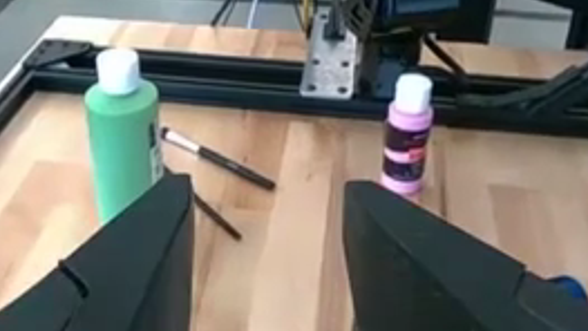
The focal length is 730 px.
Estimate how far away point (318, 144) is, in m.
0.667
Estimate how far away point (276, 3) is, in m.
2.859
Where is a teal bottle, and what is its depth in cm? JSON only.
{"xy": [119, 99], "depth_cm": 47.9}
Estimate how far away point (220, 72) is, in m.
0.762
